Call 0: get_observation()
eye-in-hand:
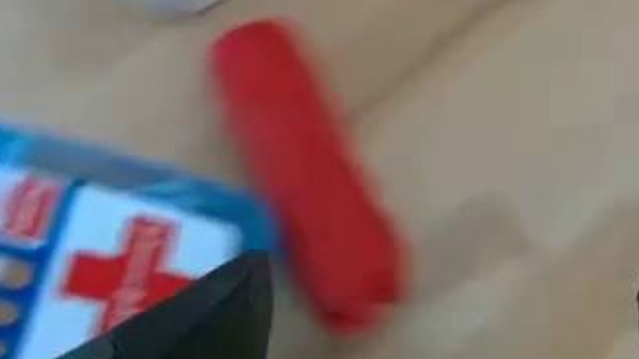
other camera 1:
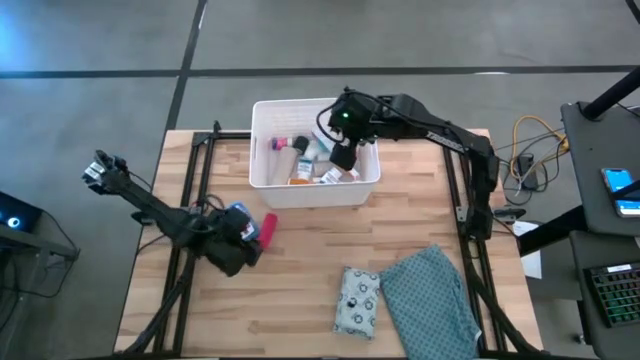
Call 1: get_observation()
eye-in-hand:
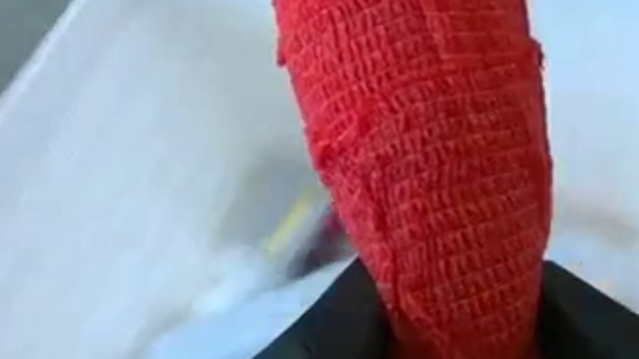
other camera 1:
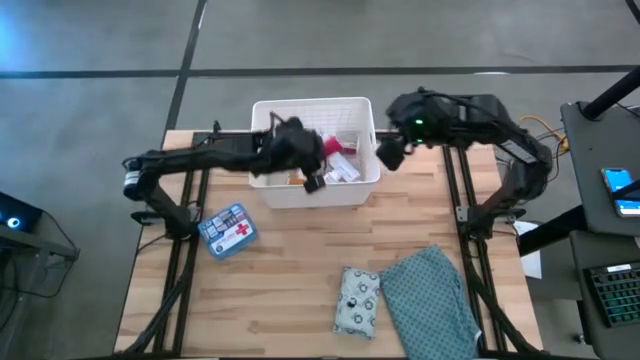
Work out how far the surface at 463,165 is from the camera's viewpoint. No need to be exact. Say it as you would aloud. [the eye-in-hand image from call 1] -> eight centimetres
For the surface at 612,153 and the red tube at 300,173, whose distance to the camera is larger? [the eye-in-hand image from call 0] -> the surface at 612,153
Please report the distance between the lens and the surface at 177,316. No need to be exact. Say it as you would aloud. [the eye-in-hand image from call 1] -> forty-three centimetres
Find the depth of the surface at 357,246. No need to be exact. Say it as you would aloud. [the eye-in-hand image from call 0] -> twenty-two centimetres
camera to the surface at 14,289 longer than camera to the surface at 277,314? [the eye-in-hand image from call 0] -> nope
